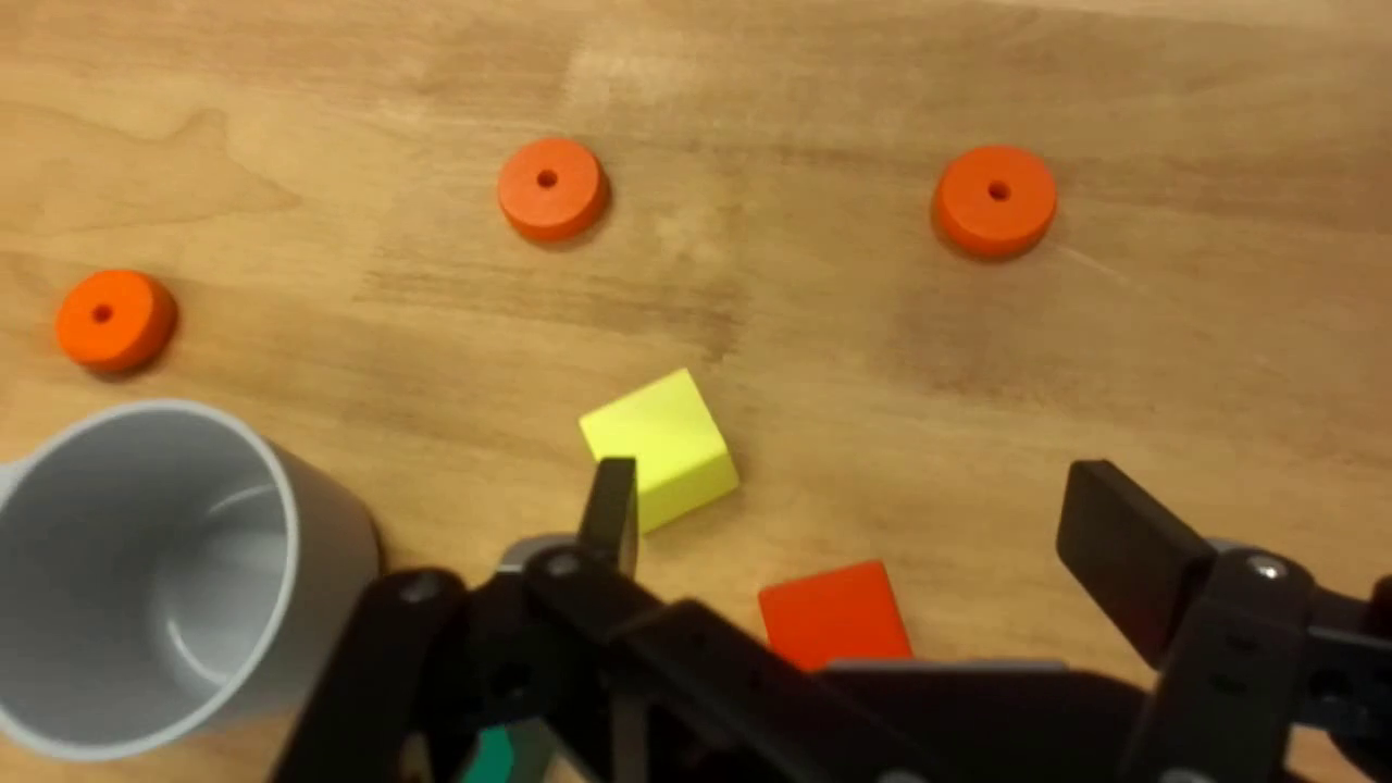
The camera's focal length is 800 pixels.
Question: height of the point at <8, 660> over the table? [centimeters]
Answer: approx. 5.6 centimeters

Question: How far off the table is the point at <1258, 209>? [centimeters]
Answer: approx. 0.0 centimeters

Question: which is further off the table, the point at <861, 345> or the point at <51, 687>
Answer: the point at <51, 687>

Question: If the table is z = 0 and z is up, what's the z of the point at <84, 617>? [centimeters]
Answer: approx. 3.1 centimeters

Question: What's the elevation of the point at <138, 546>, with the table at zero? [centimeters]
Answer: approx. 1.8 centimeters

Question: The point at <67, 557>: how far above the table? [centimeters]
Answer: approx. 3.9 centimeters

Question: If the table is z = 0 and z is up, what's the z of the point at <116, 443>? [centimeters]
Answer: approx. 5.1 centimeters

